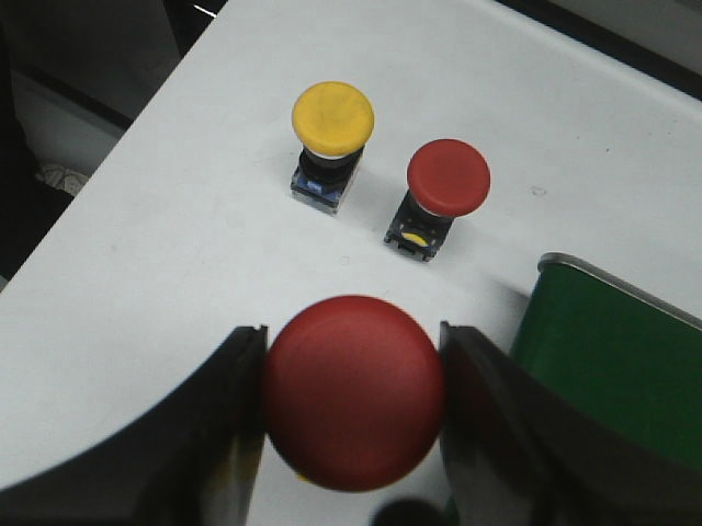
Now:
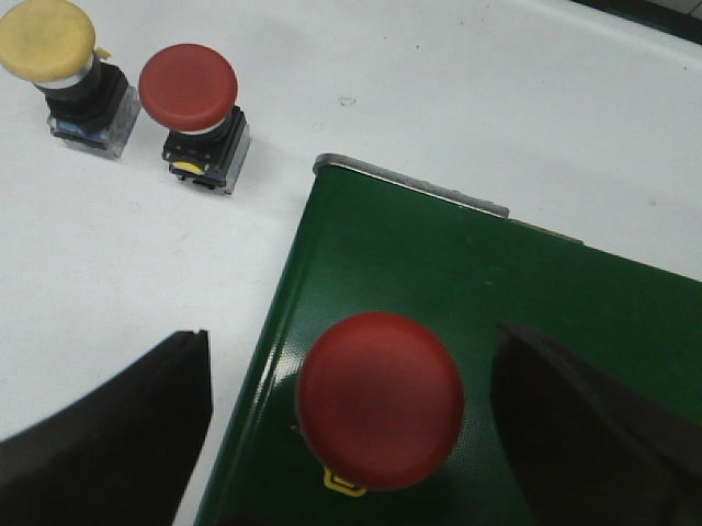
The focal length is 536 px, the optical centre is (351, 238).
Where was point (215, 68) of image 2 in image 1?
[477, 168]
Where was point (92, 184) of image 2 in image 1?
[311, 233]
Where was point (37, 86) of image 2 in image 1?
[313, 153]
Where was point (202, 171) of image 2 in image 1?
[427, 244]
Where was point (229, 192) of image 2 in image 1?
[427, 260]
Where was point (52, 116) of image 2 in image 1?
[298, 173]
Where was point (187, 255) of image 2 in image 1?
hidden
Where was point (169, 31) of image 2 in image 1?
[387, 105]
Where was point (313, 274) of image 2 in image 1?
[545, 364]
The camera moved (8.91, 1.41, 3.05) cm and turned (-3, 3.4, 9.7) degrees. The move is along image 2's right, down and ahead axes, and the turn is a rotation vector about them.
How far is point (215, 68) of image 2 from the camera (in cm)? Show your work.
Match in image 1: (477, 168)
Lens distortion: small
Corrected for the turn = (477, 168) rotated by (3, -3.4, -9.7) degrees = (429, 123)
Shift in x = 429 - 215 = 214 px
Pixels from centre = 429 - 351 = 78 px
Depth = (focal length * move right - pixels from centre * move ahead) / shift = (536 * 8.91 - 78 * 3.05) / 214 = (4775.76 - 237.9) / 214 = 4537.86 / 214 = 21.2 cm
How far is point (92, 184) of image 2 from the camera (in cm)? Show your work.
Match in image 1: (311, 233)
Lens distortion: small
Corrected for the turn = (311, 233) rotated by (3, -3.4, -9.7) degrees = (276, 214)
Shift in x = 276 - 92 = 184 px
Pixels from centre = 276 - 351 = -75 px
Depth = (focal length * move right - pixels from centre * move ahead) / shift = (536 * 8.91 - (-75) * 3.05) / 184 = (4775.76 - (-228.75)) / 184 = 5004.51 / 184 = 27.2 cm
